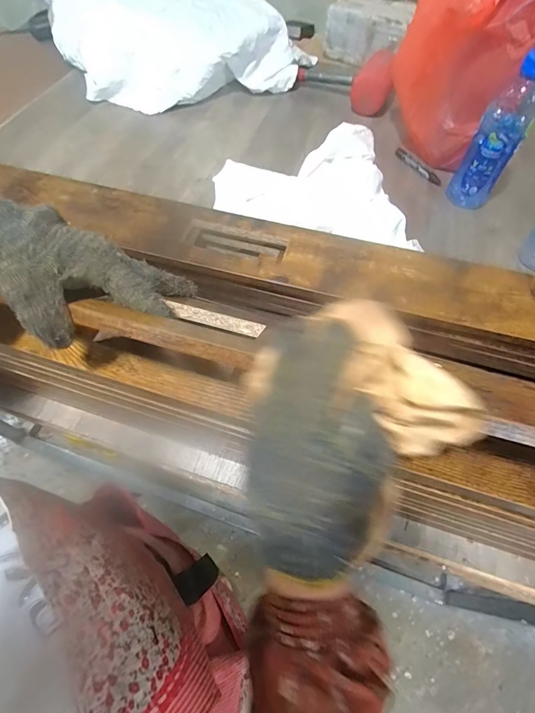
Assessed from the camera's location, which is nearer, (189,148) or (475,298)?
(475,298)

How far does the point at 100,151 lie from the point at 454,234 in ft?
2.223

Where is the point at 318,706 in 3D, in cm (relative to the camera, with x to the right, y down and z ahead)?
(2.8, 19.0, 19.3)

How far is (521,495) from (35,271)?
0.374m

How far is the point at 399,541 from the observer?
364 mm

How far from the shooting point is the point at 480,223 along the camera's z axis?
613 millimetres

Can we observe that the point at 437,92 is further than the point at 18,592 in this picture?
Yes

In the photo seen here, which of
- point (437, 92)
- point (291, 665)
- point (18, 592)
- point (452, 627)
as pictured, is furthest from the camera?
point (452, 627)

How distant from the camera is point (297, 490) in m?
0.199

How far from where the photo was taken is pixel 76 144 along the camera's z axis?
70.9 centimetres

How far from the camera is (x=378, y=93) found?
0.747 metres

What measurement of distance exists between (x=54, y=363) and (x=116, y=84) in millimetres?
745

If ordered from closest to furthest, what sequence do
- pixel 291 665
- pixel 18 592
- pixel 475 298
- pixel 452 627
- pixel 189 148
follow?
1. pixel 18 592
2. pixel 291 665
3. pixel 475 298
4. pixel 189 148
5. pixel 452 627

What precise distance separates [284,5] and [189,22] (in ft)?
1.396

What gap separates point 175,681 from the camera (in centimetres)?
19.7

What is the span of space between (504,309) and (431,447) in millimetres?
244

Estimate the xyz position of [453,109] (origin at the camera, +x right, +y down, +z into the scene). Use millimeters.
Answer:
(315, -419, 604)

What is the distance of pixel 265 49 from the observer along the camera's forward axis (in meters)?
0.784

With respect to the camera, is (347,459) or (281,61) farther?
(281,61)

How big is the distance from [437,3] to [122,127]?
0.594m

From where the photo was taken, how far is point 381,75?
2.408 ft

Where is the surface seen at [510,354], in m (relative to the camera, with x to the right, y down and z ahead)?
(0.276, -0.002, 0.406)

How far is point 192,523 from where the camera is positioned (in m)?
1.152
